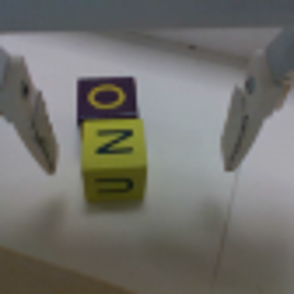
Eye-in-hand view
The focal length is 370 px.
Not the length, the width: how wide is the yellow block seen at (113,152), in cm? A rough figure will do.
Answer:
about 3 cm
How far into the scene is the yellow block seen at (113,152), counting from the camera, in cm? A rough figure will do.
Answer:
about 19 cm
